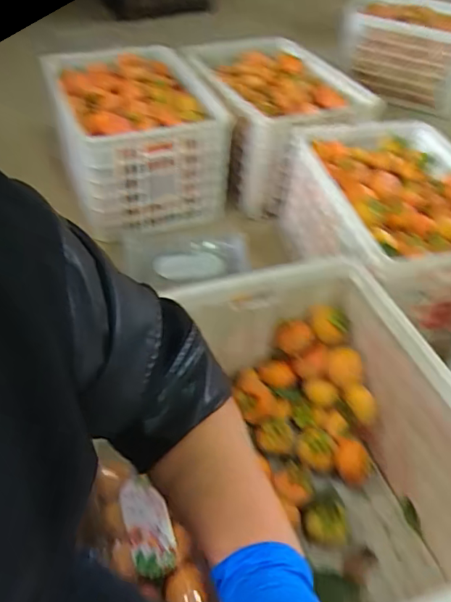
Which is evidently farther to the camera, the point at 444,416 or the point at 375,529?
the point at 375,529

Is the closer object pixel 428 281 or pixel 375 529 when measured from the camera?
pixel 375 529

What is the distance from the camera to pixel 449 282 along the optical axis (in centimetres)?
87.5

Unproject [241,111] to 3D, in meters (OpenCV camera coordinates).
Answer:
(0.036, -0.421, 1.114)

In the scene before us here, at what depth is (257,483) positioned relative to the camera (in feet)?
1.087

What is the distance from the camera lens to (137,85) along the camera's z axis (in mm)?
1174

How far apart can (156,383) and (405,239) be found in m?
0.725

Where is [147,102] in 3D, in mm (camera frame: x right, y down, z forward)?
(-174, -443, 1118)

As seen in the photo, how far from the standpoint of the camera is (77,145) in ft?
3.331

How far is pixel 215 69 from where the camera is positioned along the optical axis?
1256 millimetres

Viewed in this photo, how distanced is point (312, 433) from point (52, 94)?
0.874 meters

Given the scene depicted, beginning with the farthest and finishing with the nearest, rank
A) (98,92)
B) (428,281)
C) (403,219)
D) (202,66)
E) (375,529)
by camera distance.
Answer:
(202,66) > (98,92) > (403,219) > (428,281) > (375,529)

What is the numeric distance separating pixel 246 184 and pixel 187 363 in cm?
96.5

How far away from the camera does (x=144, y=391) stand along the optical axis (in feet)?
1.118

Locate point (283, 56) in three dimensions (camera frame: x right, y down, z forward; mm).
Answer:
(151, -641, 1313)

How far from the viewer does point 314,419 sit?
847 millimetres

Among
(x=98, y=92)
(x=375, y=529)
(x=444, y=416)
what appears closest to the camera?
(x=444, y=416)

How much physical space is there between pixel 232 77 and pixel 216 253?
18.90 inches

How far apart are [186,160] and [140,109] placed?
0.510 ft

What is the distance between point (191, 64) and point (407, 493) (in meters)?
1.087

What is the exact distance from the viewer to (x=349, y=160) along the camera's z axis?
3.546ft

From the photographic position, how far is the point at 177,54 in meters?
1.268

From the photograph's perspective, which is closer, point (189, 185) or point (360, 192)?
point (360, 192)
